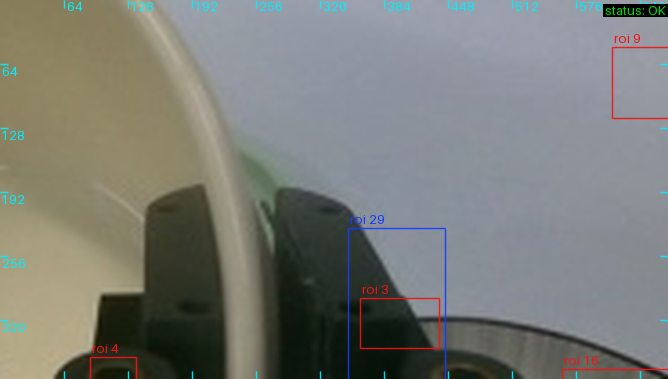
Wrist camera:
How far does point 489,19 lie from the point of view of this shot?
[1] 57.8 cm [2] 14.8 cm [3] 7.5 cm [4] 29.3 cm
[4] 29.3 cm
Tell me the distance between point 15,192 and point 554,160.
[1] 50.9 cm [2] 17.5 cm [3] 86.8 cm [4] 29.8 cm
[2] 17.5 cm
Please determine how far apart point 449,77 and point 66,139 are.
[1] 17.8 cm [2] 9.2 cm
[1] 17.8 cm
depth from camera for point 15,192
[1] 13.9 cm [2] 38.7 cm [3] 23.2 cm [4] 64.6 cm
[1] 13.9 cm
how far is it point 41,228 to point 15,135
1.8 cm
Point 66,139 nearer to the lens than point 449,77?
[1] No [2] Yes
[2] Yes
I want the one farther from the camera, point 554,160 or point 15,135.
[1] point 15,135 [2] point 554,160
[2] point 554,160
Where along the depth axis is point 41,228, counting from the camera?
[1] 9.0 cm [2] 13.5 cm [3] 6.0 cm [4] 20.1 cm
[2] 13.5 cm
